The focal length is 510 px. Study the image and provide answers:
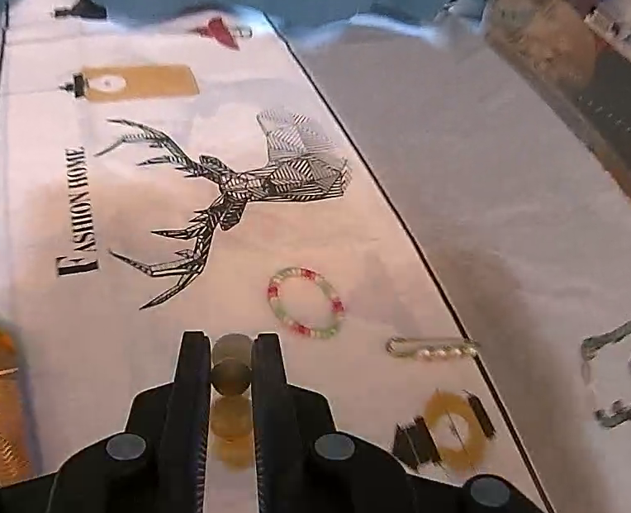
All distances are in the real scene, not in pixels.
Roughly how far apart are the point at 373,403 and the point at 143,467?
25.5 centimetres

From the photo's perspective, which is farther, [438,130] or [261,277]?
[438,130]

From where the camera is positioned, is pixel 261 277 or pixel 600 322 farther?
pixel 600 322

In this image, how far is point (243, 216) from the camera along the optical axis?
1.208ft

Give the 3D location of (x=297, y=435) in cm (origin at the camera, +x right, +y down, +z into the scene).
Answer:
(-0.2, 2.8, 7.7)

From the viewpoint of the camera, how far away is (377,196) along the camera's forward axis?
42.3cm

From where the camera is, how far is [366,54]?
58.0cm

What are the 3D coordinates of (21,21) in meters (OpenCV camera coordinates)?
(-0.322, -0.263, 0.455)

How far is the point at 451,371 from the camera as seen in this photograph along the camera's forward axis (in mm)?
335

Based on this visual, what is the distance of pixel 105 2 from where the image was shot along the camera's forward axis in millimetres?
478

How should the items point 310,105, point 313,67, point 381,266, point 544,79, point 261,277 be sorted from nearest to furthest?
point 261,277 < point 381,266 < point 310,105 < point 313,67 < point 544,79

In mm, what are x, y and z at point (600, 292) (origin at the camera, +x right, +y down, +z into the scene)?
(271, 38, 427)

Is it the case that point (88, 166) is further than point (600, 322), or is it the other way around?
point (600, 322)

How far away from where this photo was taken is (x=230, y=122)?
1.419ft

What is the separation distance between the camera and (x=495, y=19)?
2.261 ft

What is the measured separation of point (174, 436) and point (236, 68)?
1.549 feet

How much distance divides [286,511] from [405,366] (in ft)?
0.899

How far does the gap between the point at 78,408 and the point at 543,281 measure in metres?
0.371

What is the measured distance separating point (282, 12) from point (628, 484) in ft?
1.919

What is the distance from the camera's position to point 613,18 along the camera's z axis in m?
0.492

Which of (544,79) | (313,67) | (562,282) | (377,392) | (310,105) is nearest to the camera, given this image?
(377,392)

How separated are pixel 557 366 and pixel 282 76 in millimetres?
377

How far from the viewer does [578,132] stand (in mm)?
587
